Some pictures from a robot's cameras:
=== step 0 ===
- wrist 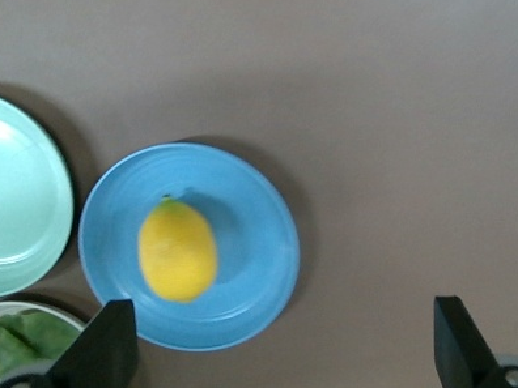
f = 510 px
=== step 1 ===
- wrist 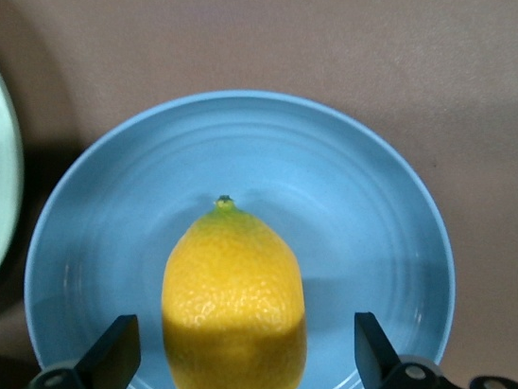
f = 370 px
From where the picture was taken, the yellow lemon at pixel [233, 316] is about 13.0cm away.
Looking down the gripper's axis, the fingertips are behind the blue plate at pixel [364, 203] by 1.2cm.
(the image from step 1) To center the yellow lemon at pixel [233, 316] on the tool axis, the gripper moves 0.3cm left and 1.7cm up.
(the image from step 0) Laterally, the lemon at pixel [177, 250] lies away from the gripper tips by 10.3cm left.
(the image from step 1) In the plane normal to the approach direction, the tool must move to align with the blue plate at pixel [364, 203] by 5.4cm right and 5.0cm up.
